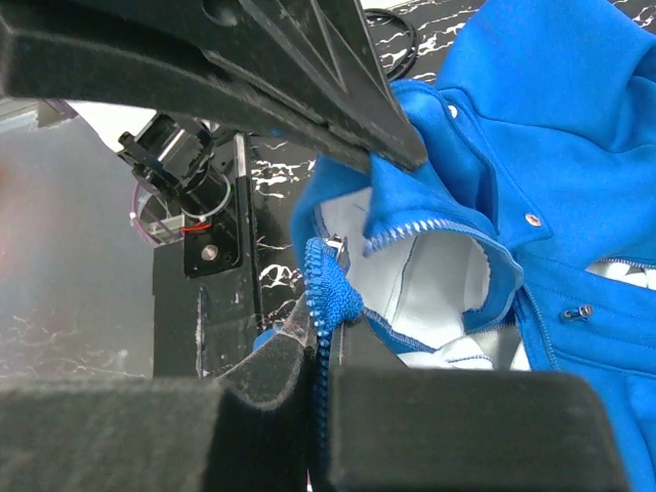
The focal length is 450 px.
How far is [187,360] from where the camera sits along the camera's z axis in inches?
18.63

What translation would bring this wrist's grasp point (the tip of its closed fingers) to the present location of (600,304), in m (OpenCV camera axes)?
(0.208, 0.026, 0.178)

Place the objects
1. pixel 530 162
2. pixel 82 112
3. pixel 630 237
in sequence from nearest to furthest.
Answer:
1. pixel 630 237
2. pixel 530 162
3. pixel 82 112

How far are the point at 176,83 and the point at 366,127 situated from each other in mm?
56

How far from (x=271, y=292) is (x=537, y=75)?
0.340m

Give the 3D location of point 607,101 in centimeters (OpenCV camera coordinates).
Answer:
(25.1, -13.0, 38.3)

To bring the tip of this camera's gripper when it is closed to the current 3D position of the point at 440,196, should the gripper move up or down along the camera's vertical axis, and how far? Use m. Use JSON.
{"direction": "up", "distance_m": 0.037}

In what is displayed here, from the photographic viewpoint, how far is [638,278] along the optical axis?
0.354 m

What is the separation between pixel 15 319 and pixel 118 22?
582 mm

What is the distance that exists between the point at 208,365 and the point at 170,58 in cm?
39.4

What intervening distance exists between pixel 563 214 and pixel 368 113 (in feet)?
0.968

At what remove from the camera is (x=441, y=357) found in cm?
32.9

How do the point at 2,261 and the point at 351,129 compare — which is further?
the point at 2,261

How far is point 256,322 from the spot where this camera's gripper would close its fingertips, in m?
0.339

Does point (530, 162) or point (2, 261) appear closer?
point (530, 162)

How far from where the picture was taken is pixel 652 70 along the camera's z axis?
1.262 feet

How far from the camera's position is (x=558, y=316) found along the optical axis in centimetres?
33.4

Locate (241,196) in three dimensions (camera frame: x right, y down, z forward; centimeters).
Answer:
(-10.5, -6.1, 55.4)

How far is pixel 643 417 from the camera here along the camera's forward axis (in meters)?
0.302

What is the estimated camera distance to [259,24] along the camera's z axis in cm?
11.5

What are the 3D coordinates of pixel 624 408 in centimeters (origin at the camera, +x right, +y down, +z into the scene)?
(21.5, 11.8, 30.5)

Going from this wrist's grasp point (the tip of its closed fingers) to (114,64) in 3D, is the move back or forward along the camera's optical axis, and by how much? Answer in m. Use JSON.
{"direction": "back", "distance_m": 0.034}

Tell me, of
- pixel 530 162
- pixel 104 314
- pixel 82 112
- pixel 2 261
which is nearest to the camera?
pixel 530 162

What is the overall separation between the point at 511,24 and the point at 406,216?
1.221 feet

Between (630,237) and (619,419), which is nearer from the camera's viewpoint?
(619,419)

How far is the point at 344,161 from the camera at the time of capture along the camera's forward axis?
15.1 centimetres

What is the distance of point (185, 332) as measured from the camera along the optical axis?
1.606ft
